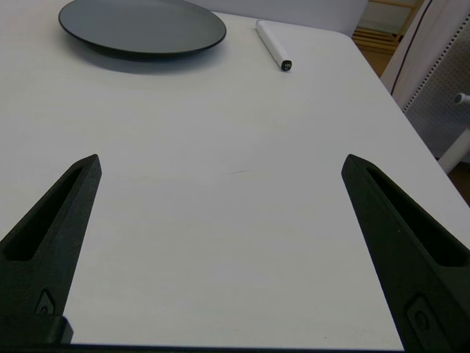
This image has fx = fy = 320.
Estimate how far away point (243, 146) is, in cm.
29.3
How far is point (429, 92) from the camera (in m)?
1.425
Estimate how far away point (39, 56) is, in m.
0.380
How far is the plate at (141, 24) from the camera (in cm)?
42.6
